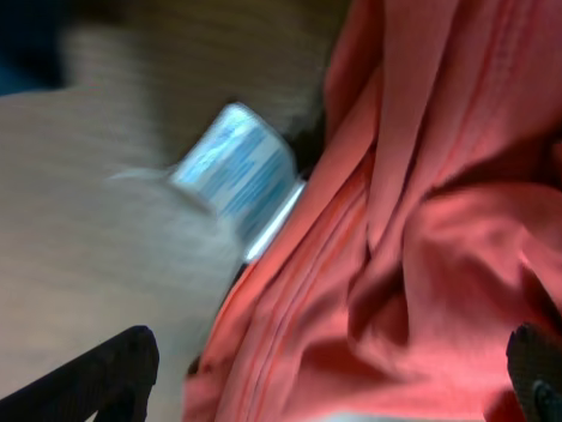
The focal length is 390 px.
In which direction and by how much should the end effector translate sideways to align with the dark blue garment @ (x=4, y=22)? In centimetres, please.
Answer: 5.9 to the left
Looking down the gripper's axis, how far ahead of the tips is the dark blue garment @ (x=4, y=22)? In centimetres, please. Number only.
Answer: 0.7
